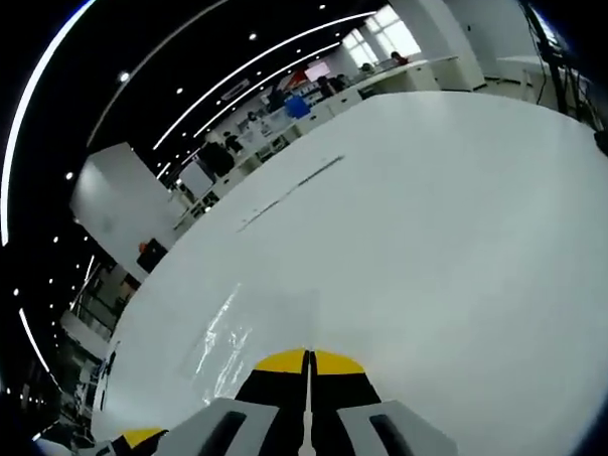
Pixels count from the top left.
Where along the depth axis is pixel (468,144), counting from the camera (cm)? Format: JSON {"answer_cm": 22.5}
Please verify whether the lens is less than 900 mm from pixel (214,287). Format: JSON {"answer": true}
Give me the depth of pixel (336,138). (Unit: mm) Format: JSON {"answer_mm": 614}
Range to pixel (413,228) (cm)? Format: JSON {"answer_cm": 19.3}
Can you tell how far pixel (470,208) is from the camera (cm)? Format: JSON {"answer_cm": 16.0}
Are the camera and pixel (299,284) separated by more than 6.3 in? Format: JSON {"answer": true}
